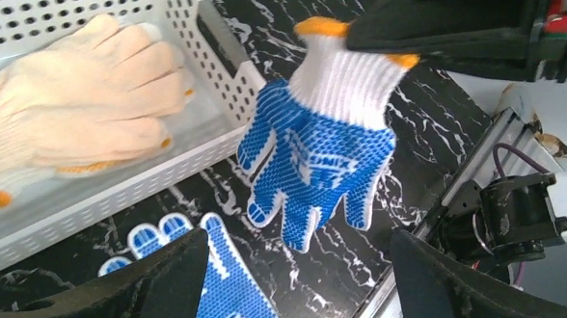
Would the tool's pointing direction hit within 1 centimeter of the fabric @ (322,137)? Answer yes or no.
no
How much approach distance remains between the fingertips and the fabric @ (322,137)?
7.8 centimeters
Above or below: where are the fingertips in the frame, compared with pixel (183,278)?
above
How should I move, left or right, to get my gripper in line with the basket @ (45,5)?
left
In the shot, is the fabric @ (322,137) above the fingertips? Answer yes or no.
yes
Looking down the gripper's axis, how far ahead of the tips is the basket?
27.6 centimeters
